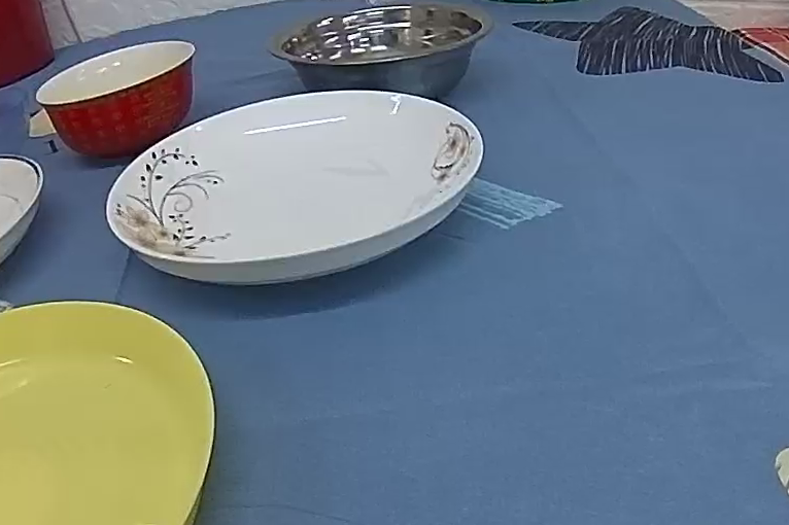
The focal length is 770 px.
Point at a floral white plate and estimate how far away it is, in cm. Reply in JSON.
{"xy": [314, 182], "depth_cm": 39.2}
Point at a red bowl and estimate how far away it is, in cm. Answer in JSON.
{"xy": [113, 104], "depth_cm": 40.9}
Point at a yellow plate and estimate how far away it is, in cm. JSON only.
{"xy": [33, 433], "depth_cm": 25.5}
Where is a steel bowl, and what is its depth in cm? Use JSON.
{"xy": [359, 38], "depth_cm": 50.6}
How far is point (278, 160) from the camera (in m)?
0.404
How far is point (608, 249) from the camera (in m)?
0.324
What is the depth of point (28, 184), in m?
0.385
